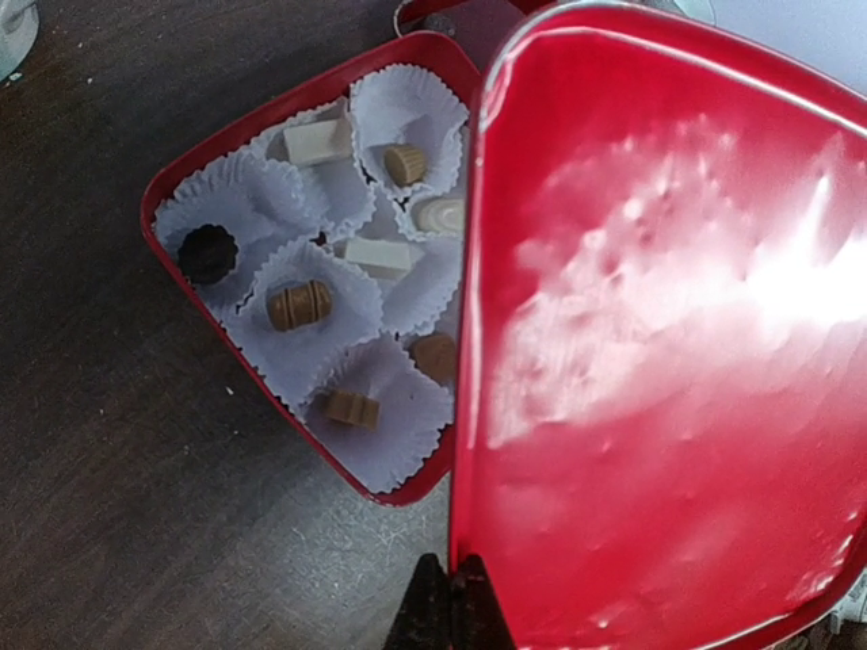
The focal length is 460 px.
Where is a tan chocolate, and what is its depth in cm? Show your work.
Location: (302, 305)
Endpoints: (268, 316), (329, 296)
Size in the image = √((329 - 268)² + (316 - 296)²) = 64 px
Real size ≈ 3.3 cm
Depth = focal length × real size / size in the image = 460 × 3.3 / 64 = 23.7 cm
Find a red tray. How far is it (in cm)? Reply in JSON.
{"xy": [428, 50], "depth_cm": 22.0}
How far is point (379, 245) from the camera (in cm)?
23.0
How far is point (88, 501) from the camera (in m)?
0.177
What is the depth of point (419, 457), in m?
0.227
